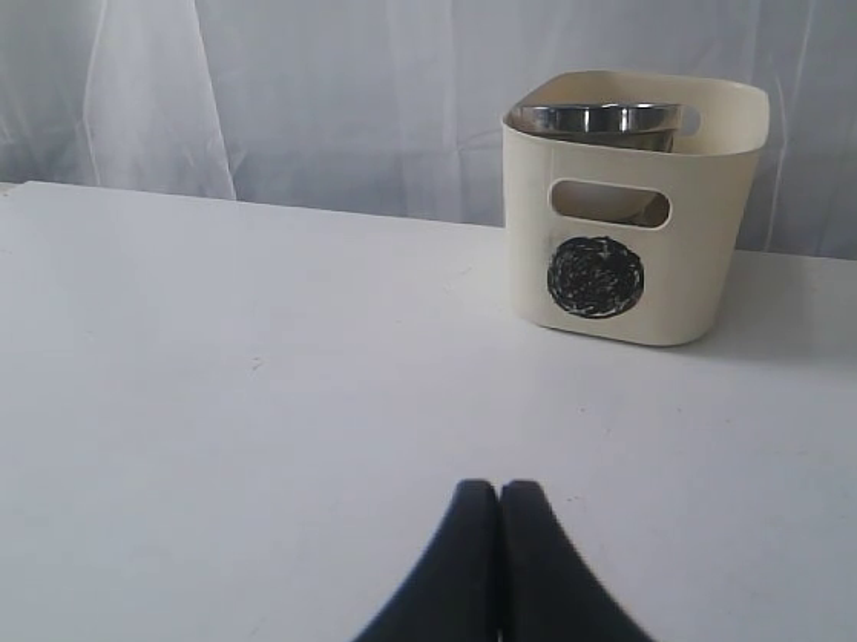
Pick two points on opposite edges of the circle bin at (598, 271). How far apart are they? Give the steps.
Physical span ≈ 17.9 cm
Edge pixels: (504, 196), (741, 217)
Span in pixels = √((741 − 504)² + (217 − 196)²) = 238 px
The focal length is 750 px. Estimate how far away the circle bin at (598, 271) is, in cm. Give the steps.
Distance from the camera = focal length × physical span ÷ span in pixels = 750 × 17.9 ÷ 238 = 56.4 cm
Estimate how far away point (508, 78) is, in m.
0.800
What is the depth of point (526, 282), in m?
0.603
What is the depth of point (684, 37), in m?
0.748
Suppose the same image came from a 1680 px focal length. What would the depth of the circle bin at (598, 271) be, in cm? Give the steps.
Distance from the camera = focal length × physical span ÷ span in pixels = 1680 × 17.9 ÷ 238 = 126.4 cm
